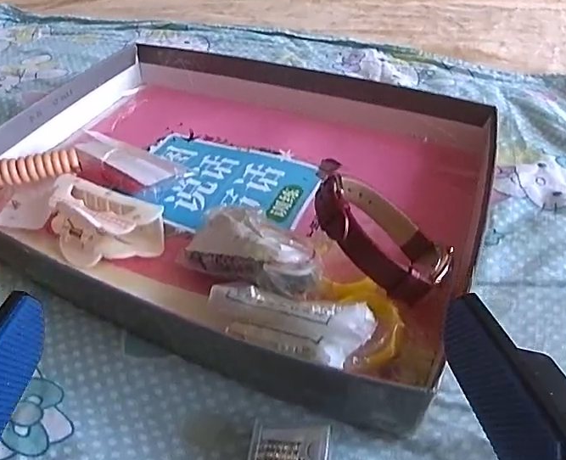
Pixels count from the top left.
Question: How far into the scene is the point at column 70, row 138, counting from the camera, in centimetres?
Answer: 36.6 centimetres

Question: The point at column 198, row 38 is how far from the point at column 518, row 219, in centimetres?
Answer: 36.4 centimetres

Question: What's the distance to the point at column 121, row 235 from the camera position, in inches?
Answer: 10.4 inches

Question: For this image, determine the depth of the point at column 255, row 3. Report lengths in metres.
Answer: 0.593 metres

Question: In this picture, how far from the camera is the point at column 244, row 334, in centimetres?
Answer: 21.1 centimetres

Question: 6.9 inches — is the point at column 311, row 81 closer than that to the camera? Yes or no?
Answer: no

